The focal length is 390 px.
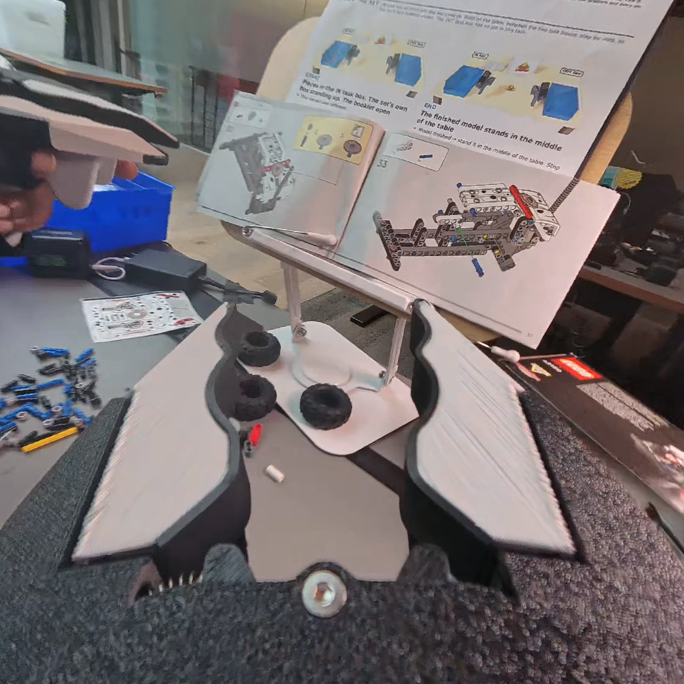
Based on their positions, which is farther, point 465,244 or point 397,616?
point 465,244

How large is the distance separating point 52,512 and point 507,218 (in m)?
0.33

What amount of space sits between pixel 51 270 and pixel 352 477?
1.652ft

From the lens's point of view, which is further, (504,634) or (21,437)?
(21,437)

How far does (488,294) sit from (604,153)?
0.13 m

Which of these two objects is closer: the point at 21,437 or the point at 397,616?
the point at 397,616

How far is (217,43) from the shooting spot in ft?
14.71

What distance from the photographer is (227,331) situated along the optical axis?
11.6 centimetres

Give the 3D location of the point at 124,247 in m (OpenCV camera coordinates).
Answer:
(-0.383, -0.166, 0.669)

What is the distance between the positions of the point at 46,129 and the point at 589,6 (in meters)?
0.39

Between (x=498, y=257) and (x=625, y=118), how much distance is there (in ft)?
0.42

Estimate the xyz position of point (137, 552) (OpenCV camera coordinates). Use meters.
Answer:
(-0.032, 0.033, 0.059)

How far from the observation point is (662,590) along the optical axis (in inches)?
2.28

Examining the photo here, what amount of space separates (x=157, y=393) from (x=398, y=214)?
0.955 ft

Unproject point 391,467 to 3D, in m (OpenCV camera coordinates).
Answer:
(0.048, 0.125, 0.389)

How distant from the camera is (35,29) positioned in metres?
3.26

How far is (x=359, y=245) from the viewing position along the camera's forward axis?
1.149 feet

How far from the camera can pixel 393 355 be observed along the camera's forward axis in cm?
43.3

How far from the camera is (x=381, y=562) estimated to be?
12.07 inches

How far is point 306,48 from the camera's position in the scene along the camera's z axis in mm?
397

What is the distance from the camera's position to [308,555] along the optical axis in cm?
29.8
